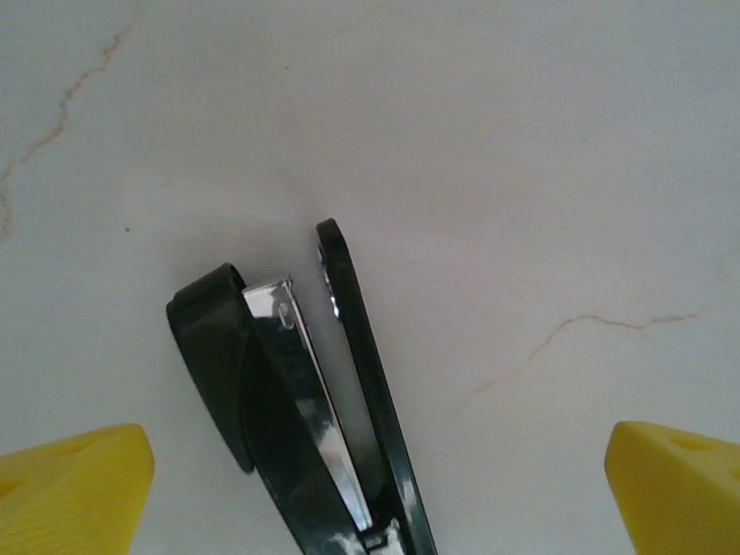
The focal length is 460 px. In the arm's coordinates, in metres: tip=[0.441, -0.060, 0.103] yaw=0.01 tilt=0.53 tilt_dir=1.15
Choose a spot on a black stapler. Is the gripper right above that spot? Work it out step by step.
Black stapler: at (290, 394)
Where the gripper would land: (334, 386)
Offset right in the picture ≈ -0.015 m
Offset up in the picture ≈ -0.002 m
Picture right, in the arm's axes = (cos(yaw), sin(yaw)) = (cos(0.01), sin(0.01)) = (1.000, 0.010)
Picture up, in the arm's axes = (-sin(yaw), cos(yaw)) = (-0.010, 1.000)
Move = offset right × picture right + offset up × picture up = -0.015 × (1.000, 0.010) + (-0.002) × (-0.010, 1.000) = (-0.015, -0.002) m
New position = tip + move = (0.441, -0.060) + (-0.015, -0.002) = (0.426, -0.062) m
Distance to move = √((-0.015)² + (-0.002)²) = 0.015 m
Lined up (within 0.02 m)? 0.015 < 0.02, so yes
